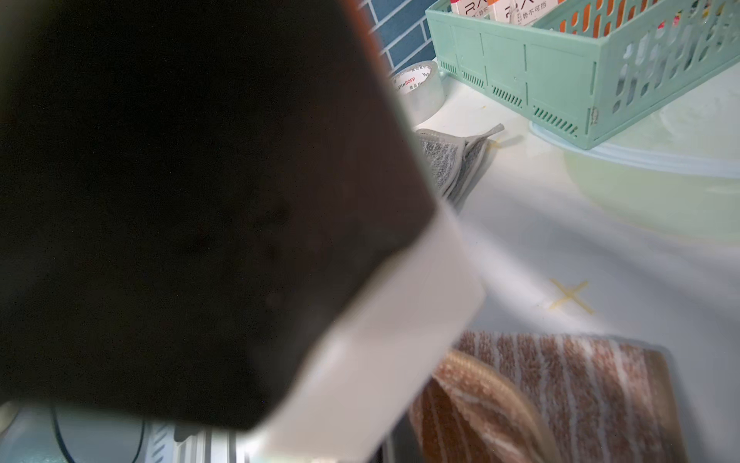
If the end effector should aim straight at the brown striped dishcloth located at x=594, y=388, what in-plane move is needed?
The move is 12.4 cm right and 4.7 cm down.

Say whether the arm needs to shift left or right to align with the tape located at x=417, y=82.
right

How distant is the grey cloth located at x=453, y=155 from the gripper fingertips?
roughly 25.4 cm

Compute the depth of the brown striped dishcloth located at x=594, y=388 in camera coordinates.
Close to 14.5 cm.

Along the approach vector, what's the offset from the TCP to the tape located at x=417, y=82?
Approx. 37.7 cm.

